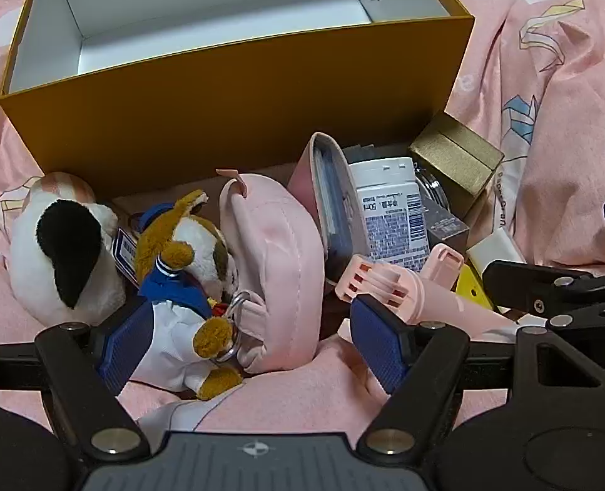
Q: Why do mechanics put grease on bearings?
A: Grease reduces friction and wear between the moving parts.
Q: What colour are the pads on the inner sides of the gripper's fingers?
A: Dark blue
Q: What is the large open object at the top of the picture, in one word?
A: Box
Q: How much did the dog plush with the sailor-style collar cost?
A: Can't tell from the photo
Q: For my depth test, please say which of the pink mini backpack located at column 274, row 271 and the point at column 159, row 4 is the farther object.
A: the point at column 159, row 4
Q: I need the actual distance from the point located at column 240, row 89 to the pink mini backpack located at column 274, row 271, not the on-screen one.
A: 11.2 cm
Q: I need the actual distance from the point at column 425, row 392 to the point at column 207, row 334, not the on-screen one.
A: 13.4 cm
